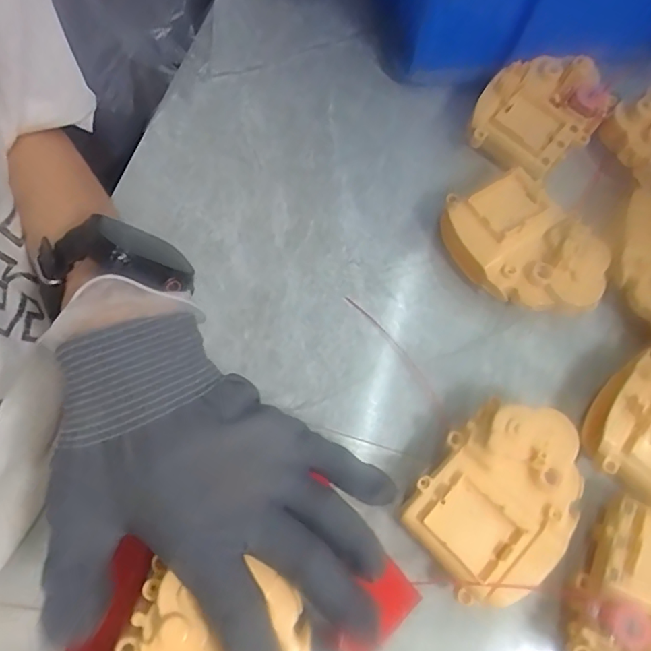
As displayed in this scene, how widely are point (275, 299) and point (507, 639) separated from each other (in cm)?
22.6

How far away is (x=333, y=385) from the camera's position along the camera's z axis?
0.301 m

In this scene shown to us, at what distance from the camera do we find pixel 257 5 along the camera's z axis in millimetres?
399

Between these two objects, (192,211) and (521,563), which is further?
(192,211)

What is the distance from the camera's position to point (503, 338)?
0.313 meters

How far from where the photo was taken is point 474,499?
25.2 centimetres

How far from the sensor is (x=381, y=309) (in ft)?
1.036

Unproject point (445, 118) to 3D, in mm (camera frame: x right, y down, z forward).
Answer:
(88, -151, 365)

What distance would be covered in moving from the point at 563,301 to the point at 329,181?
169 mm

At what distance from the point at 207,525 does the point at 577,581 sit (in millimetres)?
194

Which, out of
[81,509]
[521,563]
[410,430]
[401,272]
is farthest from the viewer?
[401,272]

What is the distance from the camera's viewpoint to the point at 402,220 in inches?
13.37

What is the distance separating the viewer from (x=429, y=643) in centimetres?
25.7

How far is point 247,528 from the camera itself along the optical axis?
0.193 m

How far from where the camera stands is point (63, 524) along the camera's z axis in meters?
0.195

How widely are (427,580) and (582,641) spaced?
0.246 feet

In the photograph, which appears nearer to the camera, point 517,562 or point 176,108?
point 517,562

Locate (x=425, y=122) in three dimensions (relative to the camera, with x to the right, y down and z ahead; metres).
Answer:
(0.073, -0.148, 0.364)

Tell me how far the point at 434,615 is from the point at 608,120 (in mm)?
336

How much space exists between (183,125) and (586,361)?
0.317 m

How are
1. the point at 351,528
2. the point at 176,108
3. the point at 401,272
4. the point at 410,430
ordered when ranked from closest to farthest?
1. the point at 351,528
2. the point at 410,430
3. the point at 401,272
4. the point at 176,108

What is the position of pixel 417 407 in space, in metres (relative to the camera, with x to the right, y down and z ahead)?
(0.055, 0.049, 0.297)

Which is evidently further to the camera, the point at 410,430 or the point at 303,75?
the point at 303,75
